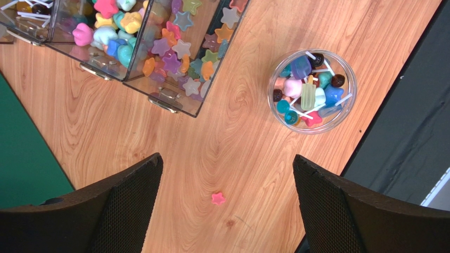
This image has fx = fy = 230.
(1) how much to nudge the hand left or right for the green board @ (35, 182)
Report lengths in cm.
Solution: left: 28.8 cm
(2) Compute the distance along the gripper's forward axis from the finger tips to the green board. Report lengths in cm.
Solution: 7.1 cm
